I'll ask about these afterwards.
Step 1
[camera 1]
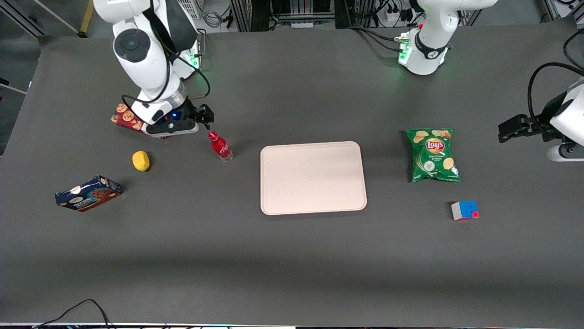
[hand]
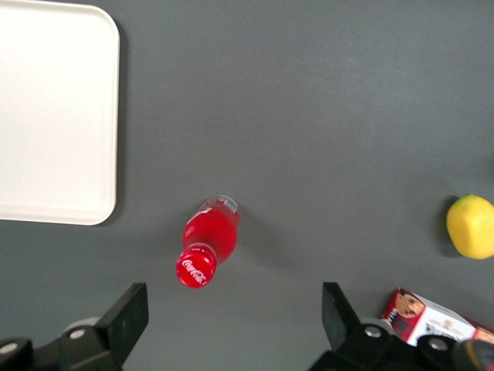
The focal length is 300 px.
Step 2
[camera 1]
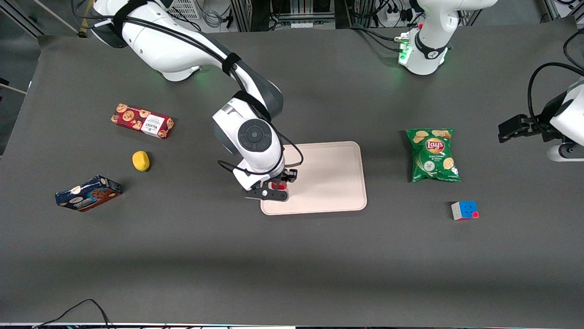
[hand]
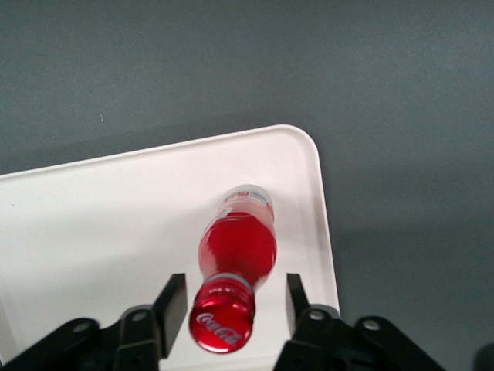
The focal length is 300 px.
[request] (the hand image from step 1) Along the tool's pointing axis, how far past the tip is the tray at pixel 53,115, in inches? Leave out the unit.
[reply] 9.1
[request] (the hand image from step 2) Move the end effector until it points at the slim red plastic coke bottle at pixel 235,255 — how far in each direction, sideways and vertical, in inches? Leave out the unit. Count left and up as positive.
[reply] (-0.1, +0.6)
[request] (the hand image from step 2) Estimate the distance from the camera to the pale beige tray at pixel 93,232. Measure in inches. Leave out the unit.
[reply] 12.2
